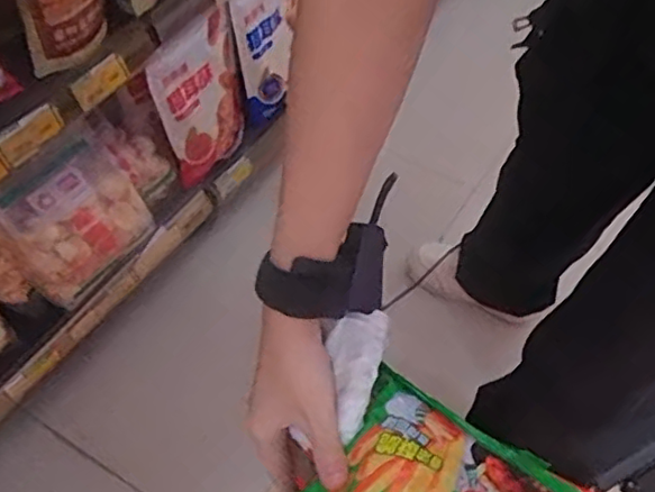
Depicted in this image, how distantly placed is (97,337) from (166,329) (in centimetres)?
10.5

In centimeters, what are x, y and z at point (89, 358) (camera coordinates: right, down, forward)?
(-36.4, 17.4, 102.8)

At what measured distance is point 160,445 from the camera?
1.00 m

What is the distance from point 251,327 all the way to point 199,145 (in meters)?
0.30

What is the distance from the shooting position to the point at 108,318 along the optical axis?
104.1 cm

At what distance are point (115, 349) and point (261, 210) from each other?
34.2 centimetres

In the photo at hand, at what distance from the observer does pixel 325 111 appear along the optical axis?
345mm

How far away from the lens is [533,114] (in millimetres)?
642

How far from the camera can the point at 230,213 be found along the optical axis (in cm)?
117.5

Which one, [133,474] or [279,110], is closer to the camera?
[133,474]

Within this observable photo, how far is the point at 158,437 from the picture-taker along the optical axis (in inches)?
39.76

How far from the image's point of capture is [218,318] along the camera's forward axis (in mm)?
1099

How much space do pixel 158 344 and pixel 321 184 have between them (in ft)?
2.56

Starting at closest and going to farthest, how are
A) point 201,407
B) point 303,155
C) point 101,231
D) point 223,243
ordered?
point 303,155 → point 101,231 → point 201,407 → point 223,243

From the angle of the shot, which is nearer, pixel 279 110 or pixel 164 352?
pixel 164 352

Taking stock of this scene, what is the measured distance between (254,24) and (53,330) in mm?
550

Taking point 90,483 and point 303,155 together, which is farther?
point 90,483

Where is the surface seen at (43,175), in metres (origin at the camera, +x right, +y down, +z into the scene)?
(-0.367, -0.089, 0.888)

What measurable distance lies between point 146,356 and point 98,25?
490 mm

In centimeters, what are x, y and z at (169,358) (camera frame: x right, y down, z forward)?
(-25.0, 18.0, 105.9)

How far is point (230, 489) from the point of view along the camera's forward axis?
978mm

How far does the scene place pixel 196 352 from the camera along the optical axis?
107.5 cm

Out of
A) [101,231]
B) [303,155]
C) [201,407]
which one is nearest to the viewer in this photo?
[303,155]
